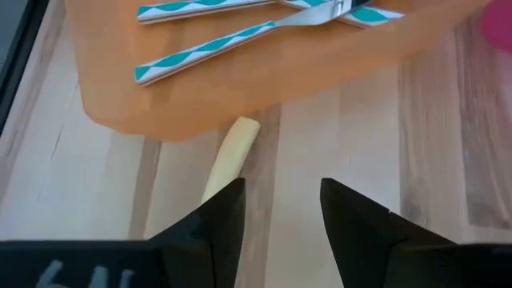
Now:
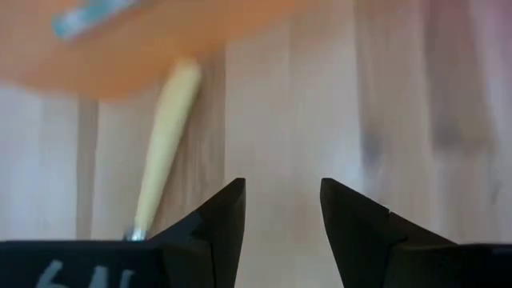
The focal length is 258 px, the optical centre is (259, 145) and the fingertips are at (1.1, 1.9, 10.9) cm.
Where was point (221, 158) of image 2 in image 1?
[269, 206]
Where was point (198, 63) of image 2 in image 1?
[256, 118]
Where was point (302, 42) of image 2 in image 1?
[351, 107]
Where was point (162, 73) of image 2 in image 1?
[223, 123]
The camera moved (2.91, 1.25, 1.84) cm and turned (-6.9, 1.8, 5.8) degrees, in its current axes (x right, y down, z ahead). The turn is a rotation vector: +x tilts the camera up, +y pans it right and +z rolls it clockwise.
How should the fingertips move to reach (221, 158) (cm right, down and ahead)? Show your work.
Same point in image 1: (269, 206)
Lens distortion: small
Without the rotation = (269, 206) rotated by (6.9, -1.8, -5.8) degrees = (265, 173)
Shift in x = 265 − 221 = 44 px
Pixels from centre = 265 − 259 = 6 px
Depth = (focal length × move right − pixels from centre × move ahead) ÷ shift = (258 × 2.91 − 6 × 1.84) ÷ 44 = (750.78 − 11.04) ÷ 44 = 739.74 ÷ 44 = 16.8 cm
Right of the camera = (x − centre x) × depth ÷ focal length = (221 − 259) × 16.8 ÷ 258 = -2.5 cm
Down from the camera = (y − centre y) × depth ÷ focal length = (158 − 145) × 16.8 ÷ 258 = 0.8 cm
Offset = (right, down, depth) − fingertips = (-2.5, 0.8, 16.8) − (1.1, 1.9, 10.9) = (-3.6, -1.1, 5.9) cm
If I closed now, would that point be between the fingertips? no
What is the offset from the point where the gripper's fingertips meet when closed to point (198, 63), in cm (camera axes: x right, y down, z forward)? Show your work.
Same point in image 1: (256, 118)
Lens distortion: small
Without the rotation = (256, 118) rotated by (6.9, -1.8, -5.8) degrees = (243, 87)
Shift in x = 243 − 198 = 45 px
Pixels from centre = 243 − 259 = -16 px
Depth = (focal length × move right − pixels from centre × move ahead) ÷ shift = (258 × 2.91 − (-16) × 1.84) ÷ 45 = (750.78 − (-29.44)) ÷ 45 = 780.22 ÷ 45 = 17.3 cm
Right of the camera = (x − centre x) × depth ÷ focal length = (198 − 259) × 17.3 ÷ 258 = -4.1 cm
Down from the camera = (y − centre y) × depth ÷ focal length = (63 − 145) × 17.3 ÷ 258 = -5.5 cm
Offset = (right, down, depth) − fingertips = (-4.1, -5.5, 17.3) − (1.1, 1.9, 10.9) = (-5.2, -7.4, 6.4) cm
If I closed now, would that point be between the fingertips? no
